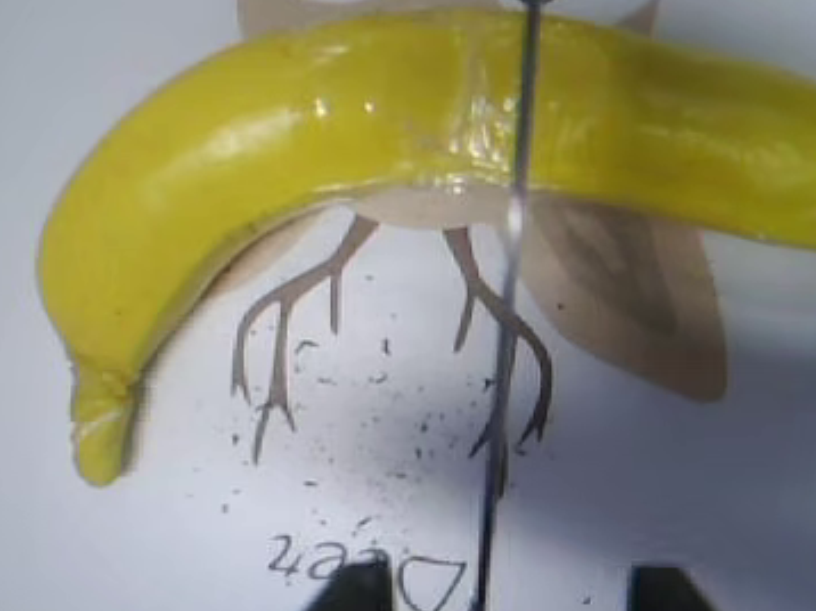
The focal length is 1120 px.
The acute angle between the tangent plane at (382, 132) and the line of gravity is 71°.
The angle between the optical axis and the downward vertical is 7°.
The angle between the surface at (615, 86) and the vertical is 82°.
